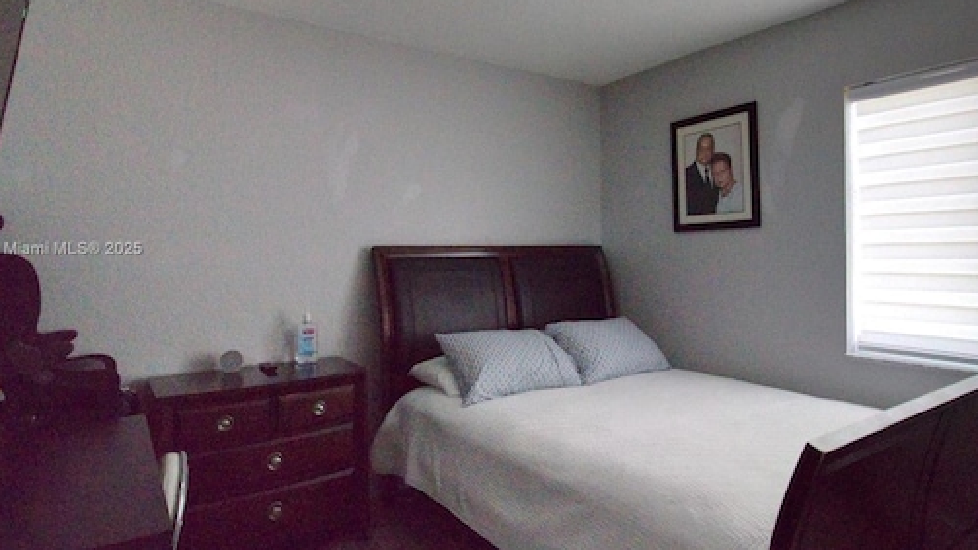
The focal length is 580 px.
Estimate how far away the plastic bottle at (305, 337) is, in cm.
275.6
